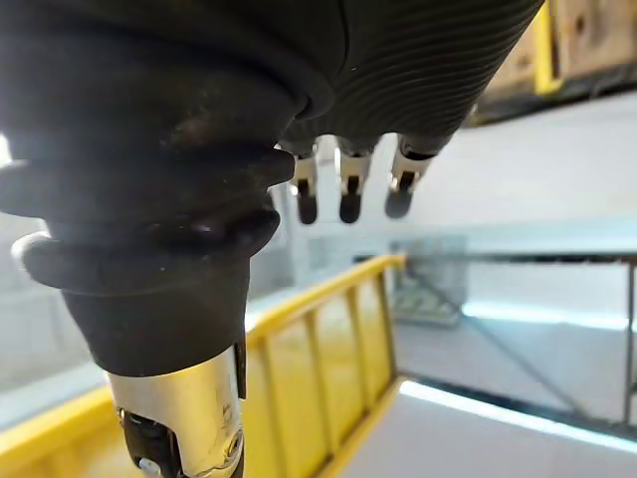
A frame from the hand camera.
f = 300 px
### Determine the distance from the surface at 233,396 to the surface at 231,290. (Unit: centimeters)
3 centimeters

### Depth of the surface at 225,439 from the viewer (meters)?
0.08 meters

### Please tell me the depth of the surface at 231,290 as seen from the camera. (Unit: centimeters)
7 centimeters

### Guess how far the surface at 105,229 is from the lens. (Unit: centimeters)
5 centimeters

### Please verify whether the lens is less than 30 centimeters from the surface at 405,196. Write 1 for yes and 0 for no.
1

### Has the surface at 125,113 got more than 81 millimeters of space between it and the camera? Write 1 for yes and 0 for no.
0

